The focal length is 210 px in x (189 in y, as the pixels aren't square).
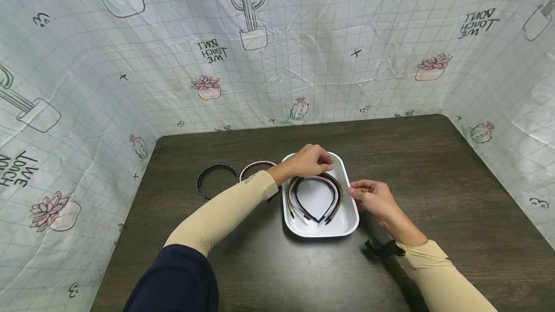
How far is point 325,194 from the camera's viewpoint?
0.57 metres

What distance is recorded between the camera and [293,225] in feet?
1.66

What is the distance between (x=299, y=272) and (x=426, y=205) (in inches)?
14.31

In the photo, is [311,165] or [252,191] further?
[311,165]

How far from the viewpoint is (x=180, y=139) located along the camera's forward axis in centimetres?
75.3

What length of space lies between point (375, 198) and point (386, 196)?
0.03 m

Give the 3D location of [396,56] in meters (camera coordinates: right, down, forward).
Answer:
(0.319, -0.276, 0.524)

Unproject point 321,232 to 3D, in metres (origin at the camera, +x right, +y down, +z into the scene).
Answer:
(0.123, 0.197, 0.485)

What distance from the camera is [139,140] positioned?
2.134 feet

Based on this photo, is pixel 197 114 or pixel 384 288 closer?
pixel 384 288

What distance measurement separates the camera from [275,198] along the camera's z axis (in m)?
0.57

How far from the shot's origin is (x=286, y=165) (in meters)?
0.45

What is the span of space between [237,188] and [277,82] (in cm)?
35.9

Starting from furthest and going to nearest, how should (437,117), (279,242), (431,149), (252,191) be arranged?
(437,117), (431,149), (279,242), (252,191)

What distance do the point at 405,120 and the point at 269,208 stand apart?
559mm

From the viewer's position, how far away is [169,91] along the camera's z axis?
0.61 meters

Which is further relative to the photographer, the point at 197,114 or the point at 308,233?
the point at 197,114

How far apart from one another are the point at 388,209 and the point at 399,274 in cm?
17.4

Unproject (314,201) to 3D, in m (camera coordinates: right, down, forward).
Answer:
(0.123, 0.136, 0.566)

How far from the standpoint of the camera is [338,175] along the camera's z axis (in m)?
0.56

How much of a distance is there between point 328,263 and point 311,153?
274 millimetres

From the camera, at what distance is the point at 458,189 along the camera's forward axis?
54.0 centimetres

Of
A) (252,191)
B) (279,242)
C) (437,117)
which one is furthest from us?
(437,117)
